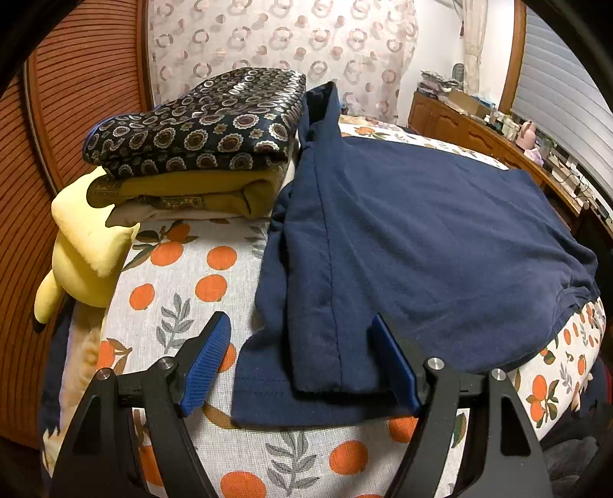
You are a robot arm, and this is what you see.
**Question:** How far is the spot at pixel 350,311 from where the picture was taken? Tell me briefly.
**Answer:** Close to 4.5in.

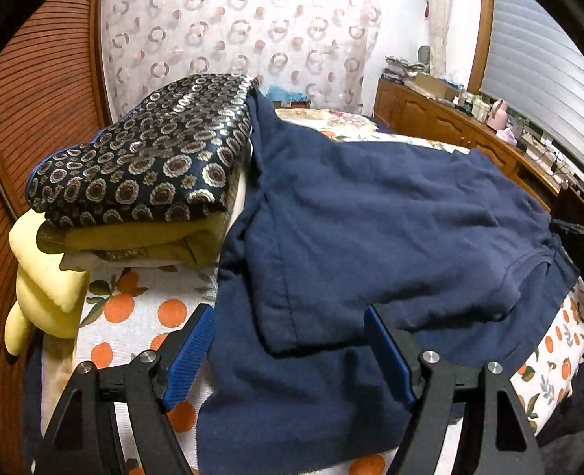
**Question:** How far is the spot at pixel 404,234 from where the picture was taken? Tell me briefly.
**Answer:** Close to 7.5in.

